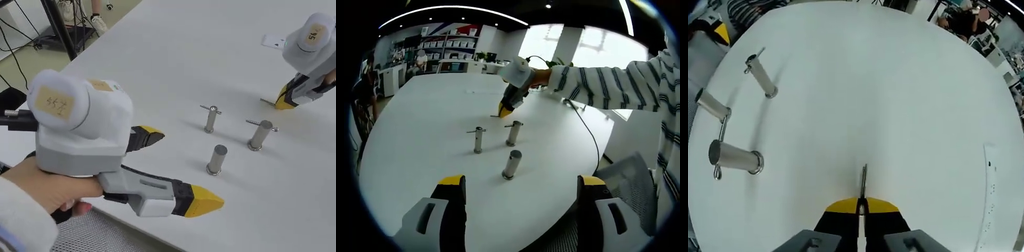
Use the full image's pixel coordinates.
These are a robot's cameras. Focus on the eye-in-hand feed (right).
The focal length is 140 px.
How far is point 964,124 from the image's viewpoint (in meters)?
0.17

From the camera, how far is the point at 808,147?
0.13 metres

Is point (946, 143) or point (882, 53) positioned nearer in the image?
point (946, 143)

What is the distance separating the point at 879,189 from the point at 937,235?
0.11m

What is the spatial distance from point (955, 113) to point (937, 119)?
0.158 feet

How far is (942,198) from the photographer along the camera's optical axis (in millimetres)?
126

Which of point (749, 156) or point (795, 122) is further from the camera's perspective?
point (795, 122)

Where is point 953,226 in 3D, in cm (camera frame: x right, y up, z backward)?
(13.8, -13.5, -11.2)

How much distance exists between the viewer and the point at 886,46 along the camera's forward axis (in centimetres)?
20.6

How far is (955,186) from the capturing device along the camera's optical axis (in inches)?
5.27

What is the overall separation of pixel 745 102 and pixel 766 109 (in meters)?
0.04

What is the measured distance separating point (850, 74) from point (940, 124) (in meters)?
0.14

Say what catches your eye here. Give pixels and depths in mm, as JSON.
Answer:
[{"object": "loose cotter pin", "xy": [863, 178], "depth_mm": 125}]

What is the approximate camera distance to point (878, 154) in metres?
0.14

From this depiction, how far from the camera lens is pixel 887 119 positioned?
0.502ft

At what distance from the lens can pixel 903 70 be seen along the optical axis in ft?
0.62

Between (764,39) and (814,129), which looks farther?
(764,39)

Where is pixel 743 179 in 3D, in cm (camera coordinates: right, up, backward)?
(-12.8, -5.7, -10.5)
